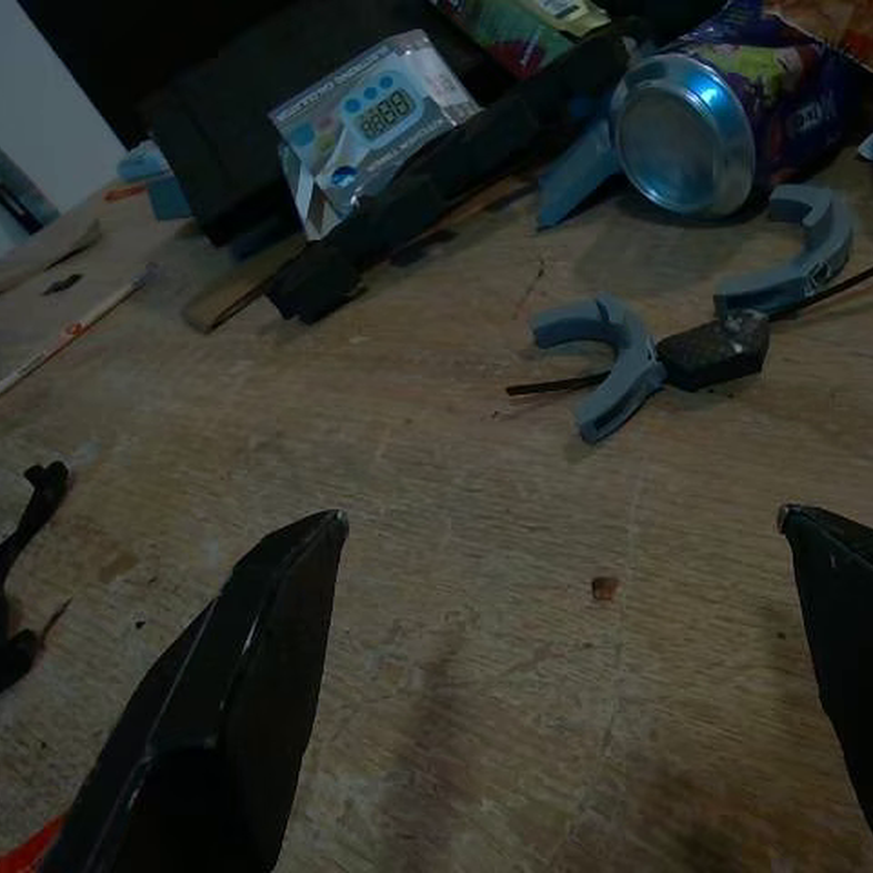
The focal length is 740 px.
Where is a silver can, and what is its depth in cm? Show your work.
Pixel: (701, 128)
Edges: (682, 53), (682, 213)
Span in pixels = 213 - 53 = 160 px
Real span: about 5.2 cm
Distance = focal length * real span / span in pixels = 740 * 5.2 / 160 = 24.1 cm
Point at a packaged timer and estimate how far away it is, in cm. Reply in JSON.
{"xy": [366, 119], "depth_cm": 36.1}
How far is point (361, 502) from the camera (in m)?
0.225
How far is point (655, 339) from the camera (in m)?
0.232
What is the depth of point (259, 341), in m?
0.345
